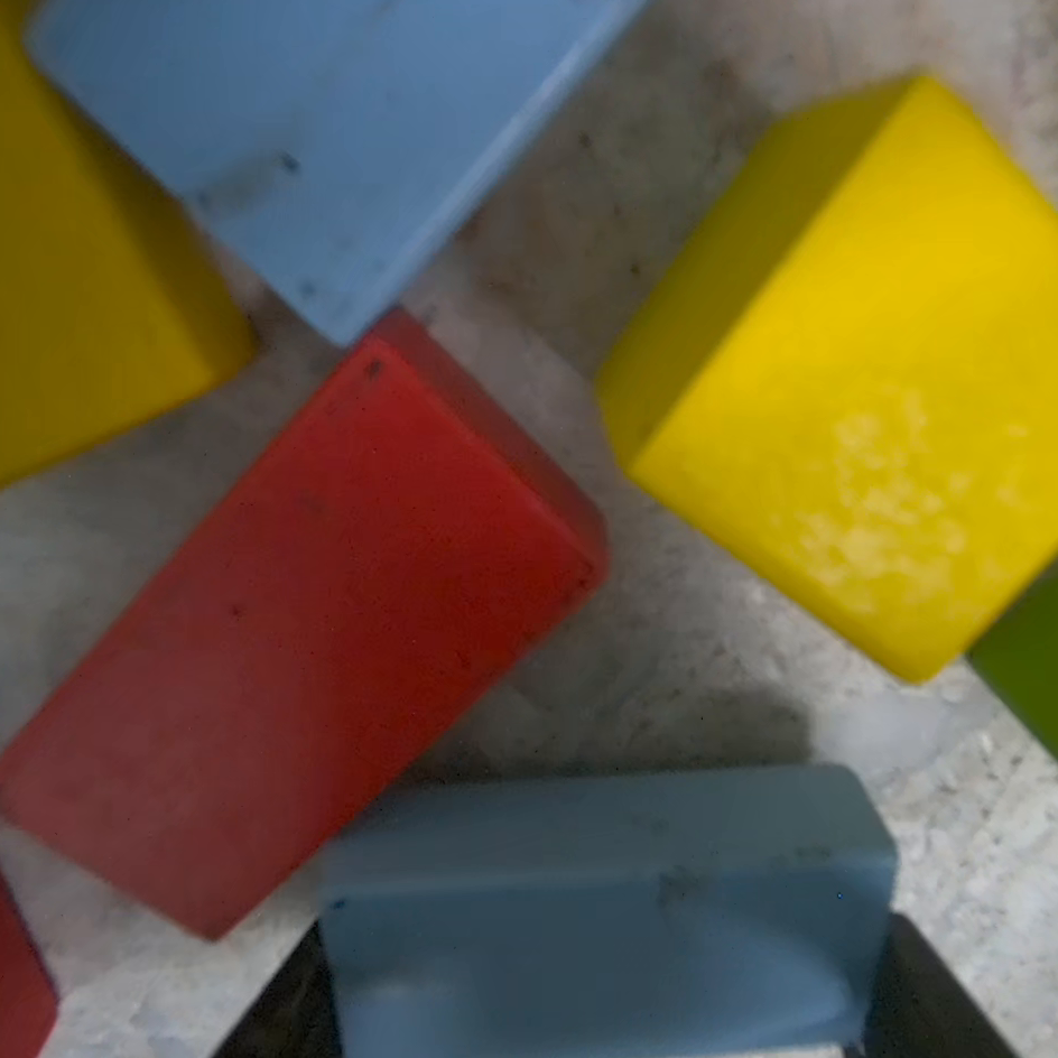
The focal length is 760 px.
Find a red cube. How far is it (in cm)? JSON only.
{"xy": [401, 546], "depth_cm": 6.9}
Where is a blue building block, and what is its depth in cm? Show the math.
Location: (565, 920)
Endpoints: (324, 942), (888, 898)
Size in pixels = √((888 − 324)² + (942 − 898)²) = 566 px
Actual size ≈ 6.0 cm
Distance = focal length × actual size / size in pixels = 760 × 6.0 / 566 = 8.1 cm
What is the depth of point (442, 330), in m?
0.076
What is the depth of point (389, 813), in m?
0.087
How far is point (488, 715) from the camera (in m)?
0.094
